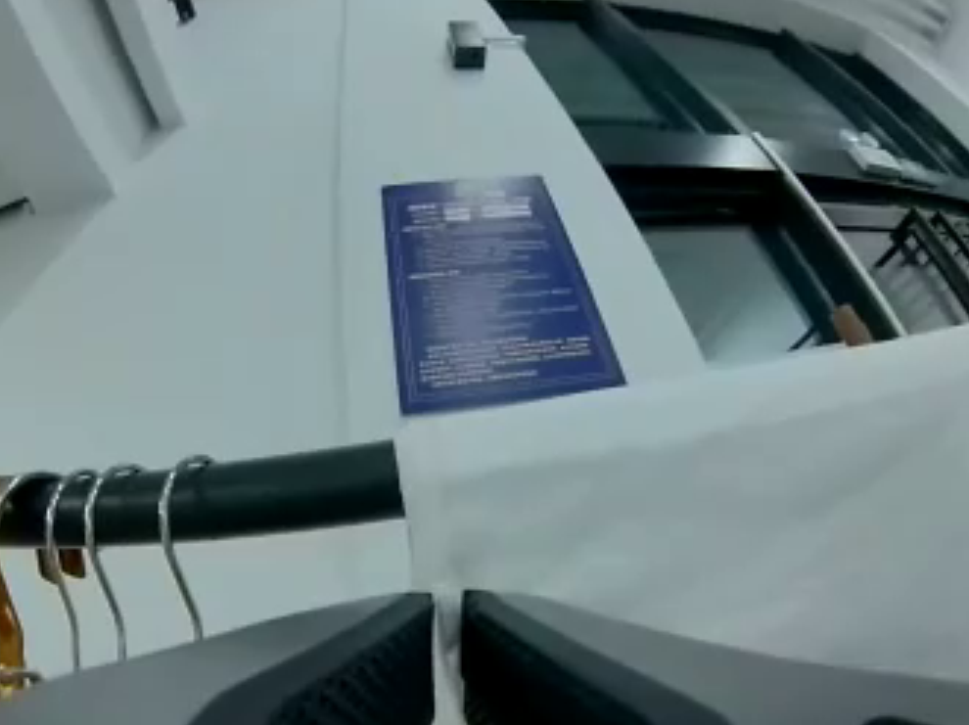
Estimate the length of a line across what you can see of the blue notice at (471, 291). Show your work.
Physical span ≈ 29.8 cm
Edges: (391, 301), (586, 278)
Span in the image = √((586 − 391)² + (301 − 278)²) = 196 px
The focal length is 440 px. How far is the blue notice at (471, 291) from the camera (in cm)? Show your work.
Depth = focal length × physical span / span in the image = 440 × 29.8 / 196 = 66.9 cm
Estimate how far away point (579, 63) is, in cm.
218.7
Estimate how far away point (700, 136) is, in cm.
136.1
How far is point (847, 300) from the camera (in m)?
1.124
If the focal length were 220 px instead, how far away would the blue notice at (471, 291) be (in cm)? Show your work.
Depth = focal length × physical span / span in the image = 220 × 29.8 / 196 = 33.4 cm
